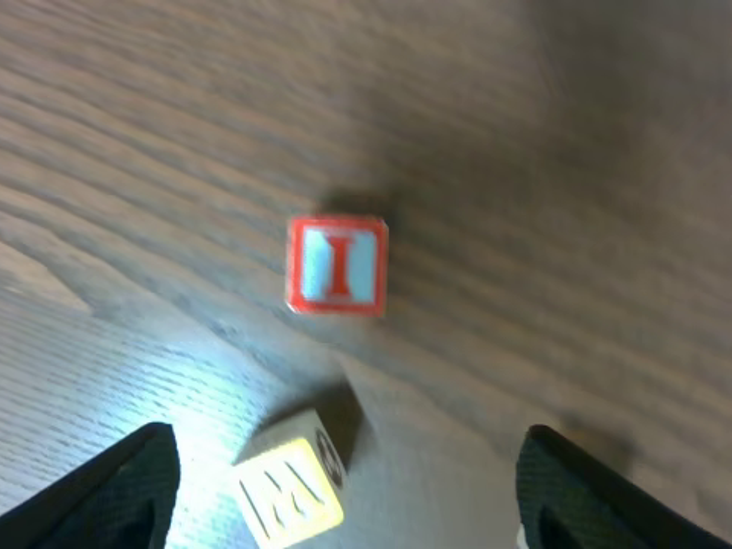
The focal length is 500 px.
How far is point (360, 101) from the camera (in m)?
0.187
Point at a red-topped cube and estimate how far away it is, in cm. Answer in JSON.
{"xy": [337, 243], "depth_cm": 15.7}
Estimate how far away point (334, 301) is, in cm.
15.8
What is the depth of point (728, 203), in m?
0.184
